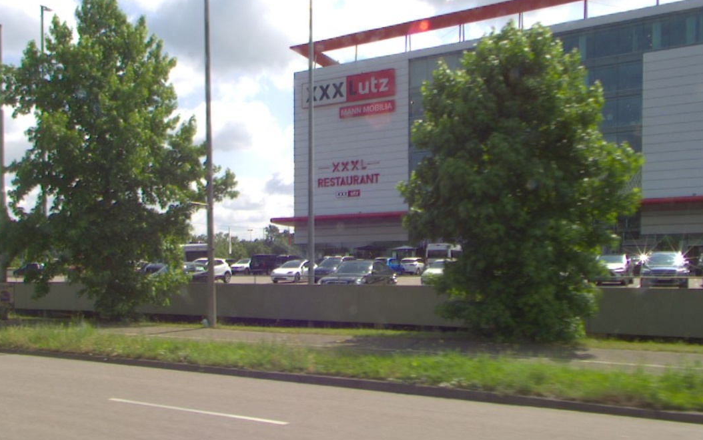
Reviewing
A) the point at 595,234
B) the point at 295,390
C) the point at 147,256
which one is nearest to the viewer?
the point at 295,390

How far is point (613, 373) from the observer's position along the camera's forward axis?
30.6 ft

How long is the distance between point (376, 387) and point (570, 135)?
7.52 metres

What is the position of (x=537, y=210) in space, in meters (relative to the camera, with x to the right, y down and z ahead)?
(4.08, -0.16, 15.04)

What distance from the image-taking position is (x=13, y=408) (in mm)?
7586

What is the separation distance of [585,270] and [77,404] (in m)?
9.95

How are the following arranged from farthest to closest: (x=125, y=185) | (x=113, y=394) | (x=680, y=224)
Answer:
1. (x=680, y=224)
2. (x=125, y=185)
3. (x=113, y=394)

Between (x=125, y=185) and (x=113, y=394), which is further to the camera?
(x=125, y=185)

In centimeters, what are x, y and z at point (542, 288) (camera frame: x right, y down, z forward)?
(388, 138, 1382)

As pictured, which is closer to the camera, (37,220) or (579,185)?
(579,185)

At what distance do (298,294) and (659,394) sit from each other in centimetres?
1655

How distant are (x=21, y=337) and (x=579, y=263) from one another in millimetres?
12192

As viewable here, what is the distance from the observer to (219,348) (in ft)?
39.2

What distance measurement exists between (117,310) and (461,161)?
482 inches

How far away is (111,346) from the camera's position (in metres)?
12.8

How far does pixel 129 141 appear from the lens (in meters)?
19.4

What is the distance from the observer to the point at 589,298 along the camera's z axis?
46.0 feet

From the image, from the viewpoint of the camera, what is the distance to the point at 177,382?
32.6 feet

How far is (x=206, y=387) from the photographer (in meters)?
9.50

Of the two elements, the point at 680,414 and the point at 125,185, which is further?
the point at 125,185

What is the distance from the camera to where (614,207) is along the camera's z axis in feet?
45.2

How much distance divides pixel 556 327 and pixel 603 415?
545 centimetres

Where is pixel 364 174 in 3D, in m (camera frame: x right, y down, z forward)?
(1.42, -5.27, 81.39)
